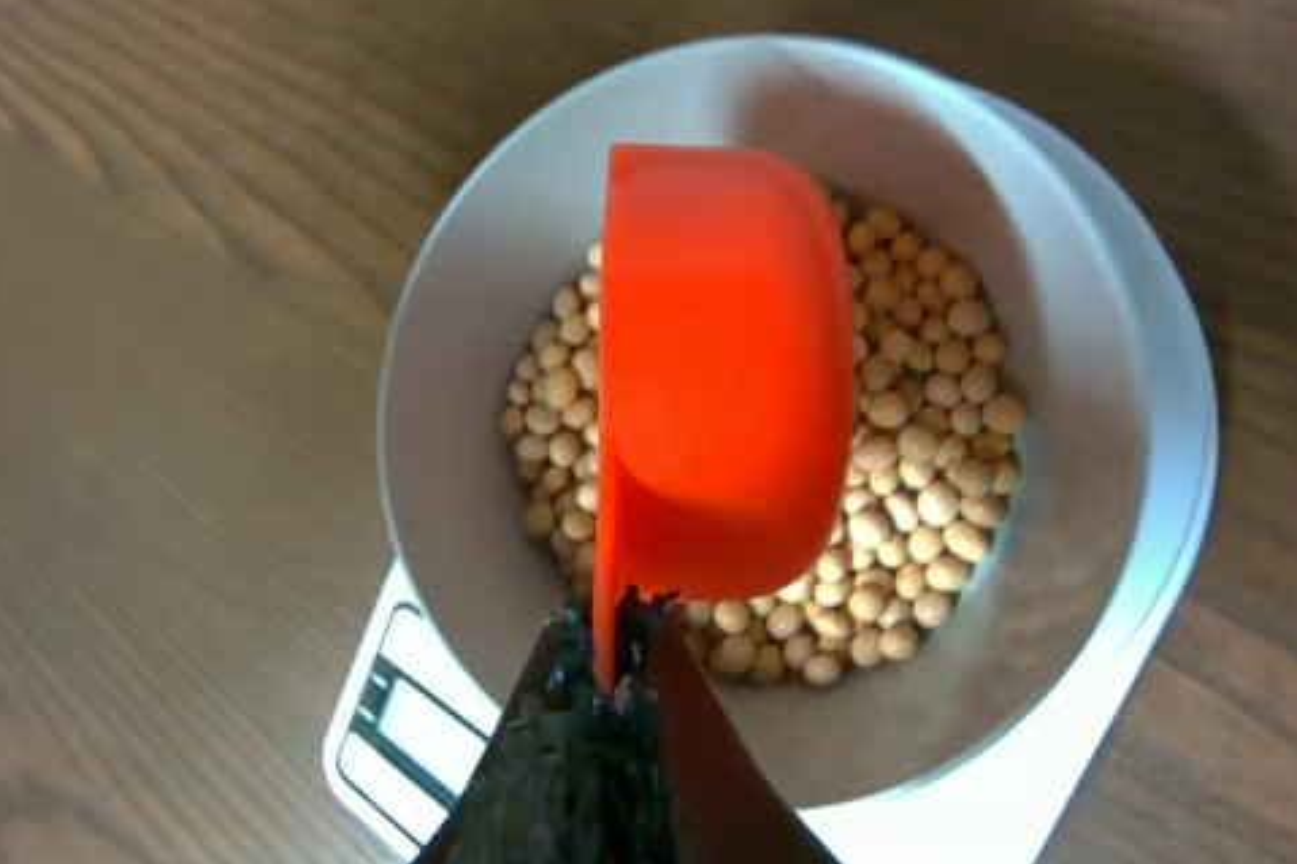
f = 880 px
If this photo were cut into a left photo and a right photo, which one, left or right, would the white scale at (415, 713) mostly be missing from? right
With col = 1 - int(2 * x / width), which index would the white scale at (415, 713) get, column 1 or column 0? column 1
